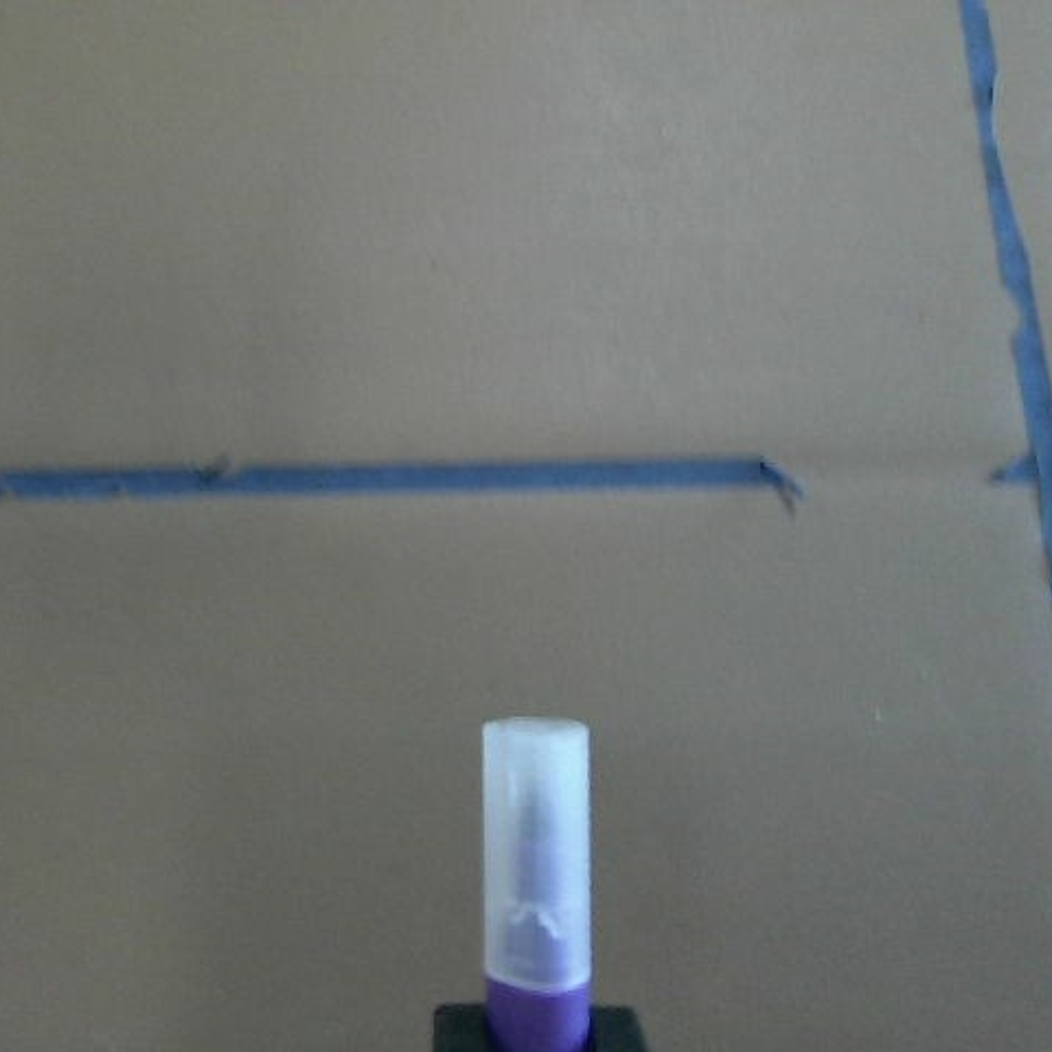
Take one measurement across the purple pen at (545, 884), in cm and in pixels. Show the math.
Real span ≈ 1.5 cm
Edges: (483, 884), (590, 884)
Apparent span = 590 − 483 = 107 px
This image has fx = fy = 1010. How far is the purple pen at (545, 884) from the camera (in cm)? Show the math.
Distance = focal length × real span ÷ apparent span = 1010 × 1.5 ÷ 107 = 14.2 cm
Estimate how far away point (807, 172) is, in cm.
35.5
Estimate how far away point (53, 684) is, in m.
0.316
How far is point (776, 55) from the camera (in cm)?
36.7
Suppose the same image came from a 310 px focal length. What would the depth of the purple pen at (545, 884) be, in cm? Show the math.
Distance = focal length × real span ÷ apparent span = 310 × 1.5 ÷ 107 = 4.3 cm
